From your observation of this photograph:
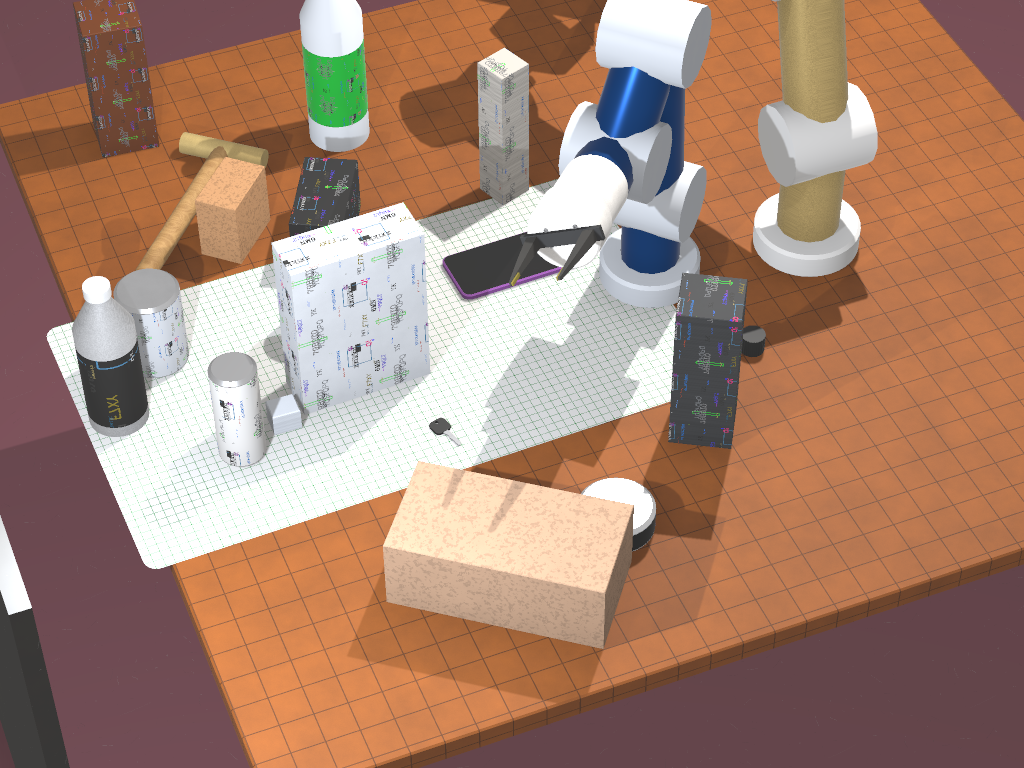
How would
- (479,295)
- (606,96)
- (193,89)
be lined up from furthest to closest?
(193,89)
(479,295)
(606,96)

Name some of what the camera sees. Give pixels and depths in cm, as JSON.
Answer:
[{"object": "box", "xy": [509, 554], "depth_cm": 245.5}]

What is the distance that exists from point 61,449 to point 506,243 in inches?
42.54

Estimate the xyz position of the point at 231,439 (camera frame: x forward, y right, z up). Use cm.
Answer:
(262.9, -30.6, -6.0)

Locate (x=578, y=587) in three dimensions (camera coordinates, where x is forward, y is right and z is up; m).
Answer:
(2.425, 0.067, -0.205)

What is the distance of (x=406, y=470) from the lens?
8.726 feet

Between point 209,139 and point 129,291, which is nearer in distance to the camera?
point 129,291

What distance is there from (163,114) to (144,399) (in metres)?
0.54

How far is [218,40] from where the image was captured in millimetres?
4401

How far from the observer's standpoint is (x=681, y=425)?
2663 millimetres

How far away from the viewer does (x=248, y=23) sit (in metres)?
4.44

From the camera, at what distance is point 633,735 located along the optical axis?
331.6 centimetres

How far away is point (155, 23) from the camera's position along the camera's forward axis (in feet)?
14.56

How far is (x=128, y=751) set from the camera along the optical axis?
330.3 centimetres

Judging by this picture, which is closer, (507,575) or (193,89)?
(507,575)

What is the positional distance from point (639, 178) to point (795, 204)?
29.3 centimetres

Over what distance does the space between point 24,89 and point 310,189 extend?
5.227 ft

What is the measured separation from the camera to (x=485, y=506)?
98.44 inches
